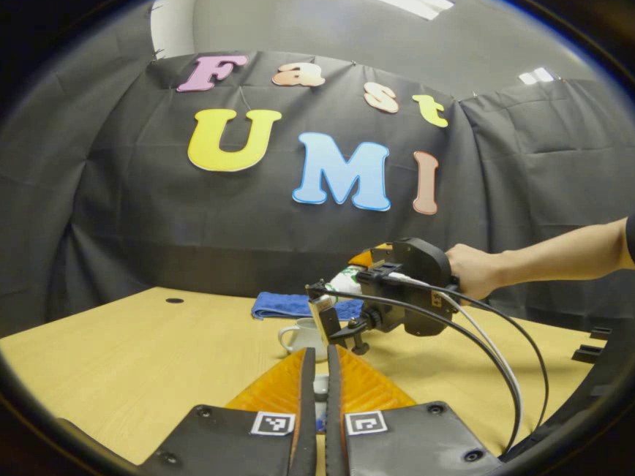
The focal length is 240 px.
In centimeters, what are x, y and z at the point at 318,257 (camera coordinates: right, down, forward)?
(0.4, 7.7, 83.6)

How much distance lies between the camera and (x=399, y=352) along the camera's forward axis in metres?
0.395

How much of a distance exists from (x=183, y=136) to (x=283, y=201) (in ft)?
1.721

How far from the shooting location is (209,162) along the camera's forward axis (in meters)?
0.764

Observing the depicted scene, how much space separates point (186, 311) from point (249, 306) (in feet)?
0.672

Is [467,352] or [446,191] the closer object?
[467,352]

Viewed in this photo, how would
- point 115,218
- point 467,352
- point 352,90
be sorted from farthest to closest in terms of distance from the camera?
1. point 352,90
2. point 115,218
3. point 467,352

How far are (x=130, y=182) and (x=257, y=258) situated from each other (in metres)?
0.624

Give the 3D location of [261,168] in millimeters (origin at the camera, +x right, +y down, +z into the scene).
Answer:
(-205, -293, 813)

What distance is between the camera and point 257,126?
2.705ft

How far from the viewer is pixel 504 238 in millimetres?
820

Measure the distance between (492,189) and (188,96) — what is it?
5.004 feet

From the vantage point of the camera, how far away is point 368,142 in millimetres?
925

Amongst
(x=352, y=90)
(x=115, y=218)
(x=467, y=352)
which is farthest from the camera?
(x=352, y=90)

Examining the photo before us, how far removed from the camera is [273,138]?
0.834 meters

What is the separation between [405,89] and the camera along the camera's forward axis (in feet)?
3.411

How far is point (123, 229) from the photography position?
2.182 ft

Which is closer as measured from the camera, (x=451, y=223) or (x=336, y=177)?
(x=336, y=177)

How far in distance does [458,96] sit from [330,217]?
1.413 metres

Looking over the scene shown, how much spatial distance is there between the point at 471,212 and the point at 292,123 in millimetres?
940

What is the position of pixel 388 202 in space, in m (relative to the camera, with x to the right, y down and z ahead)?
(0.286, -0.167, 0.910)

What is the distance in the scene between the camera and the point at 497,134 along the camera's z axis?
87.0 cm
